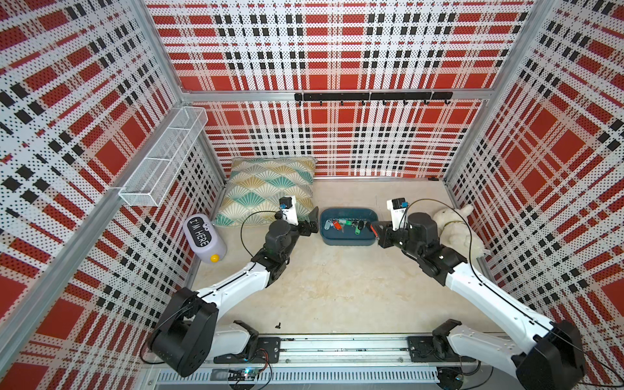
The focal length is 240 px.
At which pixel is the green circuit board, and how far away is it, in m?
(245, 373), 0.703 m
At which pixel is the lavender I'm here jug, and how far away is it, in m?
(207, 244), 0.876 m
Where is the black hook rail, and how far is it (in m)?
(426, 96), 0.901 m
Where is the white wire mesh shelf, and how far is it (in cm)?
(148, 182), 70.3 cm
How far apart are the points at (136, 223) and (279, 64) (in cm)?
69.6
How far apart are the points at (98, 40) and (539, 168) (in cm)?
129.0
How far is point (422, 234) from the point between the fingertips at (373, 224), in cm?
22.3
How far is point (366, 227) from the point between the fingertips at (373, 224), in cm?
26.0
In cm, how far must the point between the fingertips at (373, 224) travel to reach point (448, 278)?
29.5
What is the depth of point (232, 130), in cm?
106.6
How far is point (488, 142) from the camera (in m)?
0.976
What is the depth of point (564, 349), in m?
0.429
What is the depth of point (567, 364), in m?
0.416
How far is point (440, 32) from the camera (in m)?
0.775
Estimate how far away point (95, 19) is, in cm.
59.5
